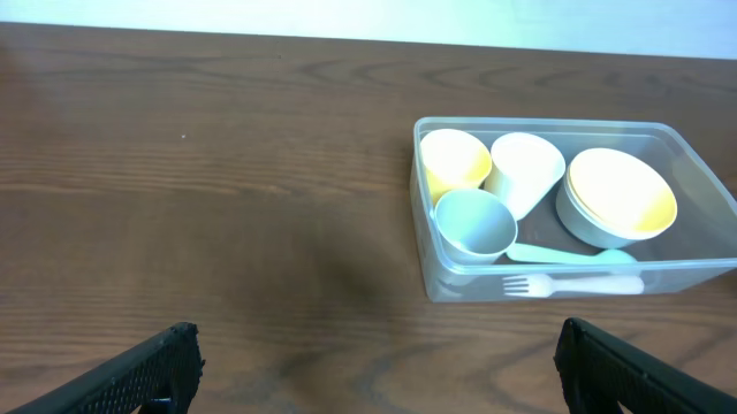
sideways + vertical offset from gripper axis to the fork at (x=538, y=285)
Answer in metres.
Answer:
Right: 0.156 metres and down: 0.146 metres
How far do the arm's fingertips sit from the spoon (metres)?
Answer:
~0.375 metres
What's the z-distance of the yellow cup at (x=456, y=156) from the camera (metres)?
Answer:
~0.420 metres
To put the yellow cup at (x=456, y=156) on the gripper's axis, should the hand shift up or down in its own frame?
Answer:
Down
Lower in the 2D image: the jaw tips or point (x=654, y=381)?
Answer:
Point (x=654, y=381)
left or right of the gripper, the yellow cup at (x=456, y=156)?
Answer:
Right
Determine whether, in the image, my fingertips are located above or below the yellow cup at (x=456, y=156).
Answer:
Below
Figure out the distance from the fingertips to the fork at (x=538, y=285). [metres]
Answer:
~0.306 metres
